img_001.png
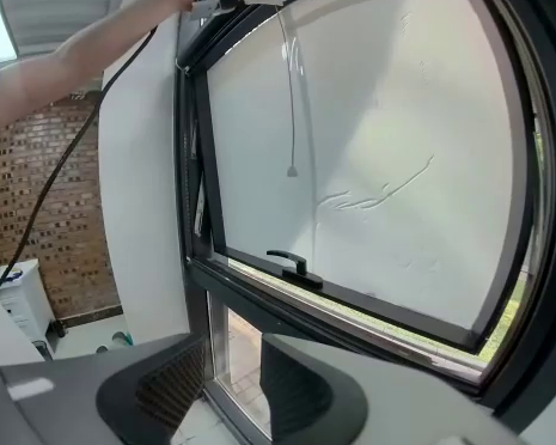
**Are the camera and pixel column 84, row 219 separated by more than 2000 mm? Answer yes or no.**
No

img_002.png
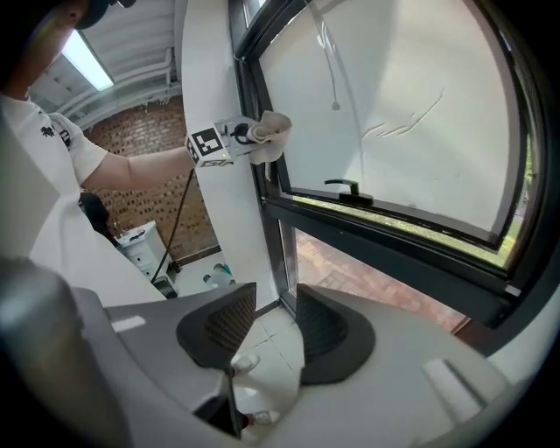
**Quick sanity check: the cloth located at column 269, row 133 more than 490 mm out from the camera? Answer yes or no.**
No

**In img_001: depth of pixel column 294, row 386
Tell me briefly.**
Roughly 69 mm.

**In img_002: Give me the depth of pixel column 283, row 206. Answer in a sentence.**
Pixel column 283, row 206 sits about 507 mm away.

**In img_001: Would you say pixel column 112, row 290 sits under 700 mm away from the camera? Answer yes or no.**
No

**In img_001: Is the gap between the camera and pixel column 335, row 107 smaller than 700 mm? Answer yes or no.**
Yes

